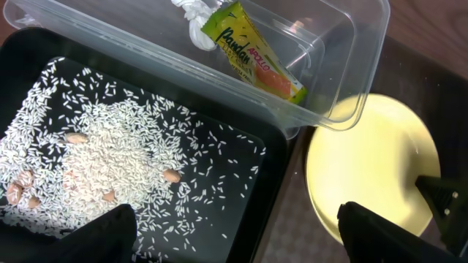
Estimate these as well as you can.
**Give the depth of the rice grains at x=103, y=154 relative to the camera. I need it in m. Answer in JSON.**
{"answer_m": 0.242}

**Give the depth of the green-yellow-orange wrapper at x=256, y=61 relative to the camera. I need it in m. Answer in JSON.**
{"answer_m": 0.257}

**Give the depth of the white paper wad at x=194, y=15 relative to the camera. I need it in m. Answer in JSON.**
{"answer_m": 0.251}

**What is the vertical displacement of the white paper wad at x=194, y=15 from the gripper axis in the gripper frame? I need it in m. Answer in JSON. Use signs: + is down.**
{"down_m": -0.072}

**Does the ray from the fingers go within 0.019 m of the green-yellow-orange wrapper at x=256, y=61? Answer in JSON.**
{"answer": false}

